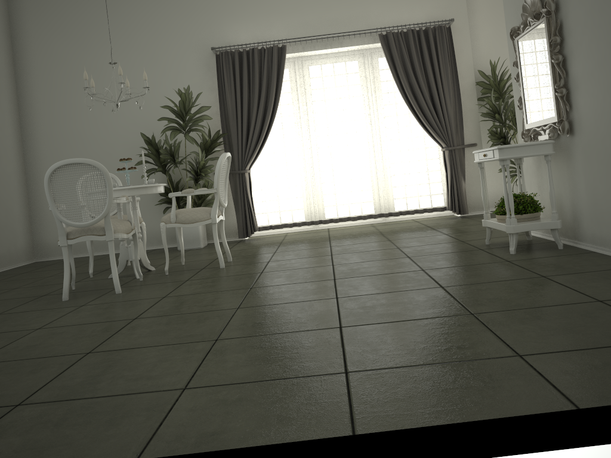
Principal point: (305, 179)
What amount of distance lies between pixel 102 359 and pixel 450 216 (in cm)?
576

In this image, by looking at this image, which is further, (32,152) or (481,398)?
(32,152)

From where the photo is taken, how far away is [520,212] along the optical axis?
4.10 meters

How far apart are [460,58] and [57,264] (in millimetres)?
6004

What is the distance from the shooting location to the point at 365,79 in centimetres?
726

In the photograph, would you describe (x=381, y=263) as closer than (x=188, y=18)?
Yes

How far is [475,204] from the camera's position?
725 cm

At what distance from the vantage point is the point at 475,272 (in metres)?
3.36

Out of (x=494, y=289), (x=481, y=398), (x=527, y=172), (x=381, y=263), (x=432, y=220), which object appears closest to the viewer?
(x=481, y=398)

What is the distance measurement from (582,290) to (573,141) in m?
1.54

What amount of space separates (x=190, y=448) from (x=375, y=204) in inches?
232

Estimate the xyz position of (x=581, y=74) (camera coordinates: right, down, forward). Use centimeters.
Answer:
(189, -72, 360)

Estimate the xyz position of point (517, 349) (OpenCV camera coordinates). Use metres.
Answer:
(0.77, 0.62, 1.92)

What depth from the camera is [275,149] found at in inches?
286

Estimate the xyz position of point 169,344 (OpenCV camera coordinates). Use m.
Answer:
(-0.64, 0.78, 2.48)

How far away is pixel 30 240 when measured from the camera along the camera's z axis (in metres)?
7.38

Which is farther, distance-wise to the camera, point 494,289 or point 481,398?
point 494,289

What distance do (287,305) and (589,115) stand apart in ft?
7.83

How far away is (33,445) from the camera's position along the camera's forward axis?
157cm

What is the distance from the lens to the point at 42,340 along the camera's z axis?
2837 mm

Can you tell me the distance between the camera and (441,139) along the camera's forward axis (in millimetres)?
6939

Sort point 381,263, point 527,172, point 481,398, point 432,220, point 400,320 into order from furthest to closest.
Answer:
point 432,220, point 527,172, point 381,263, point 400,320, point 481,398

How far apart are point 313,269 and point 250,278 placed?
496mm
